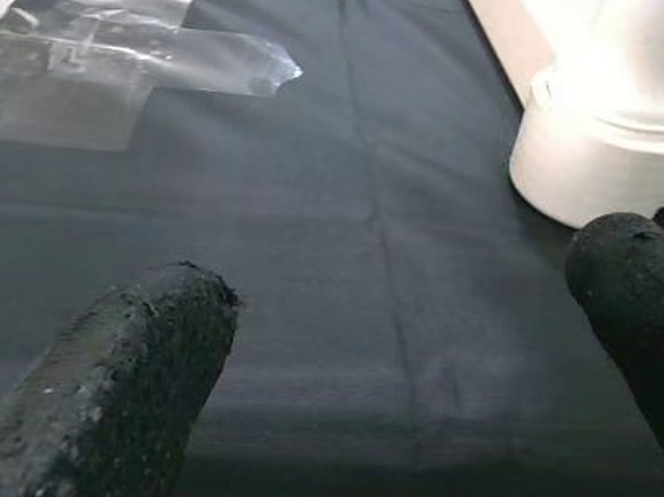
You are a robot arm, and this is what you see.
Q: Please compare the surface at (274, 87) and the surface at (119, 438) and say which is nearer to the camera.
A: surface at (119, 438)
Q: Please compare the surface at (159, 214) and the surface at (328, 435) and say which is nearer to the camera.
A: surface at (328, 435)
Q: Please compare the surface at (343, 36) and the surface at (105, 222) and say which is nearer to the camera.
A: surface at (105, 222)
Q: Distance, the surface at (211, 250) to the surface at (328, 435) (centimeters)? Leave out the unit.
A: 6.6
Q: 43 centimetres: is the surface at (211, 250) farther than that from the camera? Yes or no?
A: no
